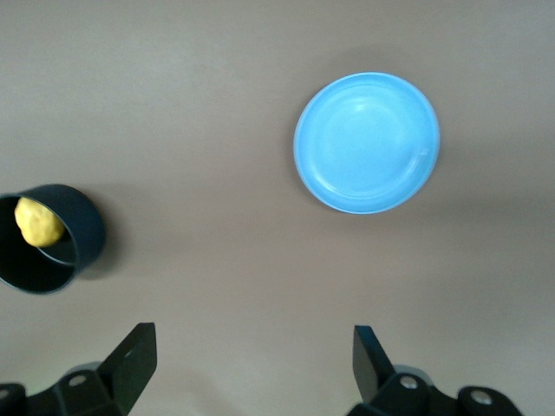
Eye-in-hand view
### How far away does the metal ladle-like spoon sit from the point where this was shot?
no metal ladle-like spoon visible

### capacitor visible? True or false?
false

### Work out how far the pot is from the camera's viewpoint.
~54.8 cm

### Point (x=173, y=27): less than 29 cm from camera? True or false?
false

